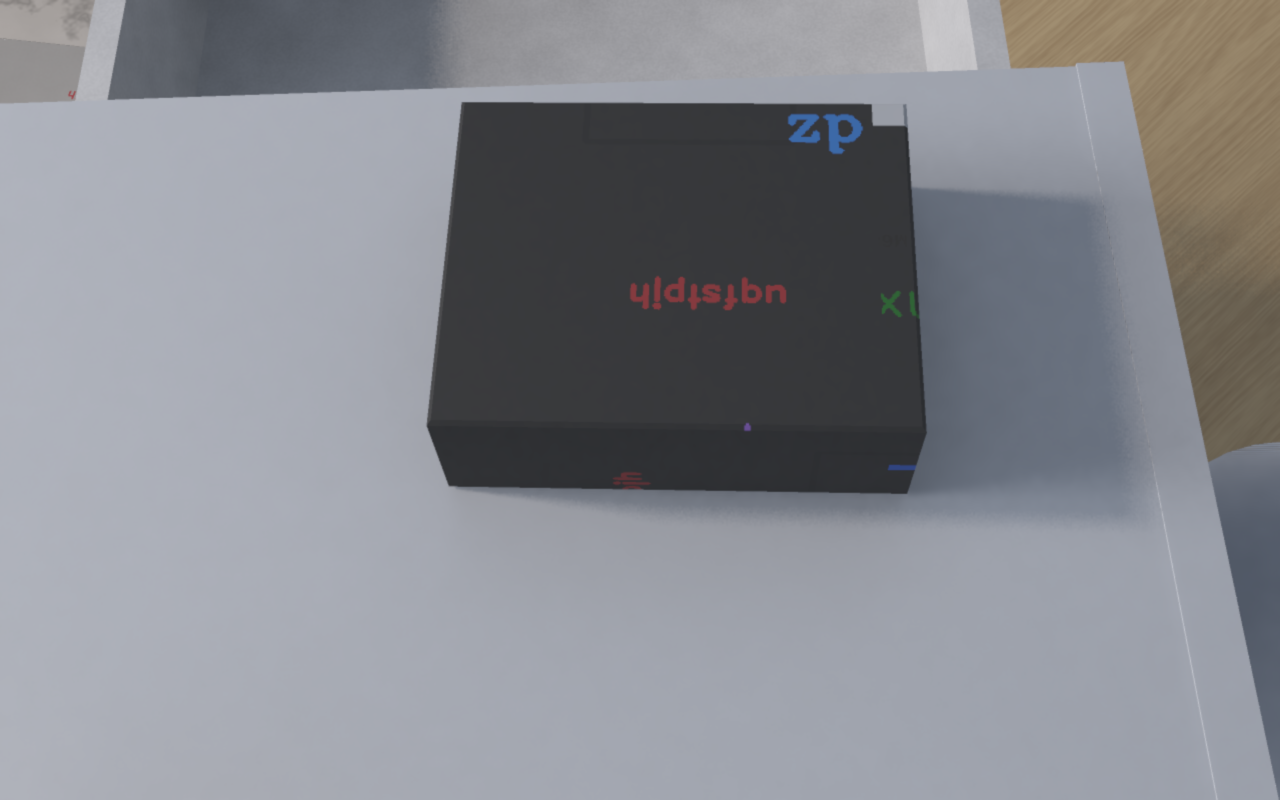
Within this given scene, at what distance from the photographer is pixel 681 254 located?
0.904 feet

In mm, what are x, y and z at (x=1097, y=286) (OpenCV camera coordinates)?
(93, -23, 302)

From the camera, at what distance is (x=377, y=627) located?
274mm

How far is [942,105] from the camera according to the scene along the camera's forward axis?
1.064 ft

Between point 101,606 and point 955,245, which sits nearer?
point 101,606

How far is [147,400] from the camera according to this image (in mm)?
298

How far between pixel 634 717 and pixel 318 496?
0.075 meters

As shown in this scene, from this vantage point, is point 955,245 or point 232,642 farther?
point 955,245

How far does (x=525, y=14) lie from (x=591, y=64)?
28 mm

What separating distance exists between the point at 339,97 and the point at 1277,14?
60.1cm

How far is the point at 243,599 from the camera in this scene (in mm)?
278

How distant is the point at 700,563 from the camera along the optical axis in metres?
0.278

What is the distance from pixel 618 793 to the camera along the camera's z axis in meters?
0.259

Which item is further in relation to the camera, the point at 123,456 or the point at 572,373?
the point at 123,456

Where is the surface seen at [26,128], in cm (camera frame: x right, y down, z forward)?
(-13.7, -6.0, 33.0)

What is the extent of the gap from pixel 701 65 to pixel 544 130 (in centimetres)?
15.3

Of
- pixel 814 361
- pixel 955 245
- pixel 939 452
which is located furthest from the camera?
pixel 955 245

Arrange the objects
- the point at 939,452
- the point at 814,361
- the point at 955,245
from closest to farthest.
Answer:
the point at 814,361 → the point at 939,452 → the point at 955,245

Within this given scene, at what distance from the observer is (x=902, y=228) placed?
0.907 feet

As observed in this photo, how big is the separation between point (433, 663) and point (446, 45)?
0.228 metres

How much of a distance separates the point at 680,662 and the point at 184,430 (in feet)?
0.358

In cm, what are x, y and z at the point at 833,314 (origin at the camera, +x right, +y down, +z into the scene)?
(3.5, -1.6, 26.9)

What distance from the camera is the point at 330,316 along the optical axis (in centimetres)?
30.5
